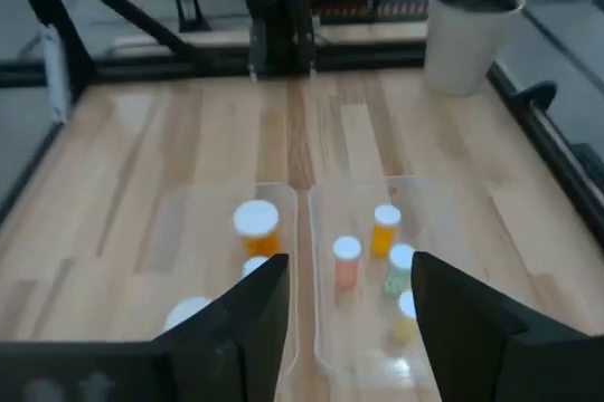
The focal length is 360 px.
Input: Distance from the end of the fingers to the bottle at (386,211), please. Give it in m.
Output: 0.265 m.
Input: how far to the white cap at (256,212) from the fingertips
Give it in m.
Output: 0.258 m.
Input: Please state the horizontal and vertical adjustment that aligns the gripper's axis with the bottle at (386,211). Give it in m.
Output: 0.071 m to the right and 0.080 m down.
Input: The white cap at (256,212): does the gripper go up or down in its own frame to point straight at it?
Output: Down.
